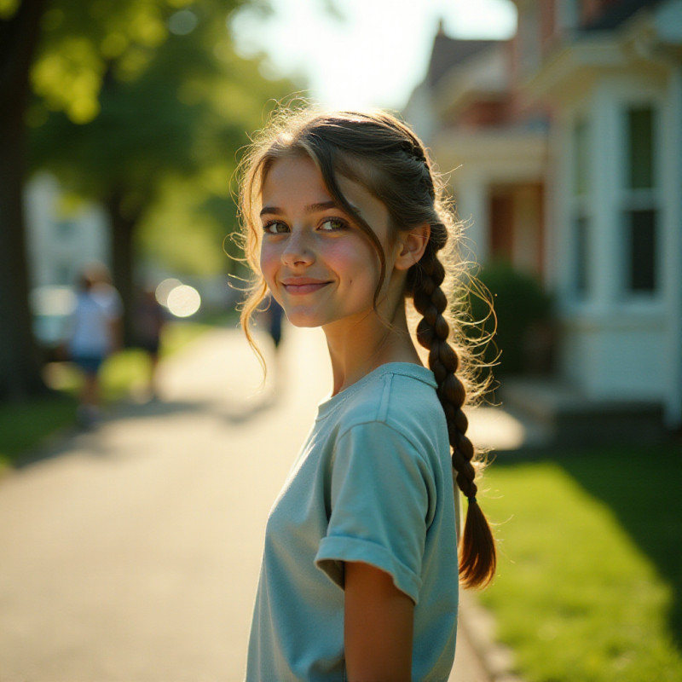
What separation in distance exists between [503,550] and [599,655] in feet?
5.19

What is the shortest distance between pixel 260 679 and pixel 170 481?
6.68 metres

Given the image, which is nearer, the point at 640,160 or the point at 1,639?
the point at 1,639

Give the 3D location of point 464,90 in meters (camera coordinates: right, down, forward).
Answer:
(3.03, -6.16, 19.72)

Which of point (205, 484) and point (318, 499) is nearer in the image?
point (318, 499)

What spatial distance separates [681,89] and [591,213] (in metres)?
1.78

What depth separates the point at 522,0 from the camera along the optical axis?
50.6ft

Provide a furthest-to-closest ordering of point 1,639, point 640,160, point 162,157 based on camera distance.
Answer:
point 162,157, point 640,160, point 1,639

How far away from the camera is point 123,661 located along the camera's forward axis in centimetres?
413

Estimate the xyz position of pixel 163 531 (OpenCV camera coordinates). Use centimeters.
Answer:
(-142, 152, 638)

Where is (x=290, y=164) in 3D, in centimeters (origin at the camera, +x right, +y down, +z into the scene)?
(-10, -35, 159)

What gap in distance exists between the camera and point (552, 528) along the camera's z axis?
18.5 feet

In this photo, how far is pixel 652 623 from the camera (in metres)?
3.99

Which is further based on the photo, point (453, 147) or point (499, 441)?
point (453, 147)

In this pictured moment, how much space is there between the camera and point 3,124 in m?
13.2

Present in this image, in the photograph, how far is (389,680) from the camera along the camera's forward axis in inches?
51.1

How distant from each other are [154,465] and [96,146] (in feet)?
40.9

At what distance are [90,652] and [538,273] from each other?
1367cm

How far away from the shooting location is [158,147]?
1897 cm

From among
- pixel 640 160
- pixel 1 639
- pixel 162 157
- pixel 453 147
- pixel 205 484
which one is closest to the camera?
pixel 1 639

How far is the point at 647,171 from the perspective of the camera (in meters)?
9.53

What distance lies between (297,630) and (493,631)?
9.67ft

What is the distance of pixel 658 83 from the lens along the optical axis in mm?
9320
